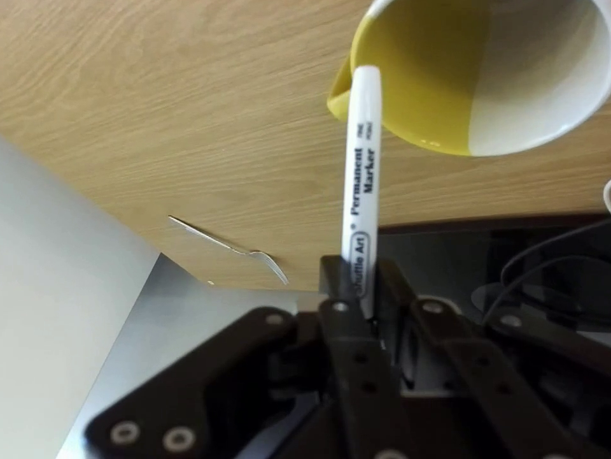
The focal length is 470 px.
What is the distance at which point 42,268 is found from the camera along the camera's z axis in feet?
2.721

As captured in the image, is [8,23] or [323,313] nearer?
[323,313]

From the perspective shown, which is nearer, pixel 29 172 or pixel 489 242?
pixel 489 242

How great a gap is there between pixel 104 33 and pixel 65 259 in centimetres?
59.5

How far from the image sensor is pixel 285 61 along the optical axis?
358 mm

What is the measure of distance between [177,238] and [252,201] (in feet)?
0.767

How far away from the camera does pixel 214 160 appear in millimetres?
509

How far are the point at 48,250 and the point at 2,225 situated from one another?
0.295 feet

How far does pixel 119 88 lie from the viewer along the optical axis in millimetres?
449

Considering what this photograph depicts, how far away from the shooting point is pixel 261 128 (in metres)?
0.437

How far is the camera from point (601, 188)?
376 millimetres

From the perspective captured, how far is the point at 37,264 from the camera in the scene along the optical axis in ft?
2.694

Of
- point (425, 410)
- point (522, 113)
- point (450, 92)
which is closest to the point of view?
point (425, 410)

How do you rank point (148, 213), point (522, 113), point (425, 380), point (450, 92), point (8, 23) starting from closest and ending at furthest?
point (425, 380)
point (522, 113)
point (450, 92)
point (8, 23)
point (148, 213)

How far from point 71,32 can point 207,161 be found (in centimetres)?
17.8

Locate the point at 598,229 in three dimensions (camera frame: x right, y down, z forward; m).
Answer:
(0.245, 0.000, 0.406)

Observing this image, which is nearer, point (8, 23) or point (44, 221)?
point (8, 23)

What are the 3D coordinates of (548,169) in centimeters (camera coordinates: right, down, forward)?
(18.8, -4.6, 37.4)

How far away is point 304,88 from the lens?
1.235 ft

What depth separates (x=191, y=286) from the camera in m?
1.096

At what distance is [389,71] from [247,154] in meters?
0.262

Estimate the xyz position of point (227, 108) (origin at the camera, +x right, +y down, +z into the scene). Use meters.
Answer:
(-0.072, -0.111, 0.425)

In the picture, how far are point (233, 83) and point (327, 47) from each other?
0.098 m
